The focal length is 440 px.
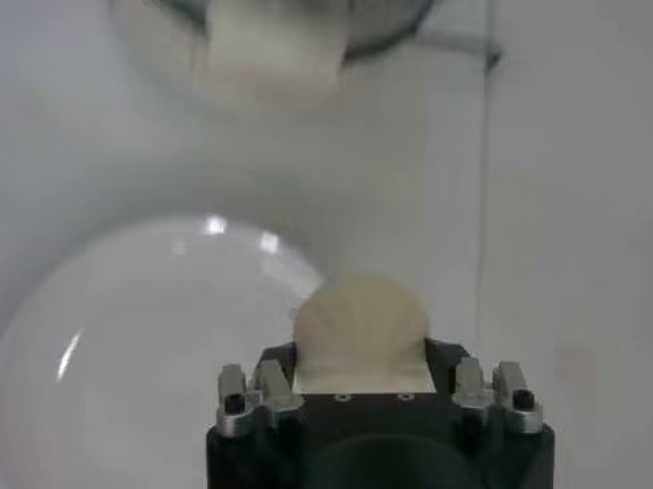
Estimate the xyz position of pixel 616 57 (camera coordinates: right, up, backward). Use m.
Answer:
(0.433, 0.279, -0.636)

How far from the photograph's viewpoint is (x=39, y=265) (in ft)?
1.257

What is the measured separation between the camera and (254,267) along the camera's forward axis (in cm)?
43.1

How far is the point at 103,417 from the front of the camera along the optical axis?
0.389 metres

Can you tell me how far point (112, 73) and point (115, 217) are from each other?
13.2 centimetres

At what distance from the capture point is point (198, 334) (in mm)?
420

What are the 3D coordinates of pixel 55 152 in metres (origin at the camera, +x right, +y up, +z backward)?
(-0.237, 0.081, -0.392)

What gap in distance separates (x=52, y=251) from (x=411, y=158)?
37.8 centimetres

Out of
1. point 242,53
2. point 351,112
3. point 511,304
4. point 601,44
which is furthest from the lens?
point 601,44

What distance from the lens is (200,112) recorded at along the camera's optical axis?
1.433 ft

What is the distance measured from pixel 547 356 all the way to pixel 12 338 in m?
0.592

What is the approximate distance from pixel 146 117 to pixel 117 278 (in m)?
0.152

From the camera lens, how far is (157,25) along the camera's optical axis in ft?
1.400

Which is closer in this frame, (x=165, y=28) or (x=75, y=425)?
(x=75, y=425)

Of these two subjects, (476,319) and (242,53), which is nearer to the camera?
(242,53)

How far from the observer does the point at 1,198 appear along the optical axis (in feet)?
1.237

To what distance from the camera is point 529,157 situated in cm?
57.5

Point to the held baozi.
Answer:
[361,332]
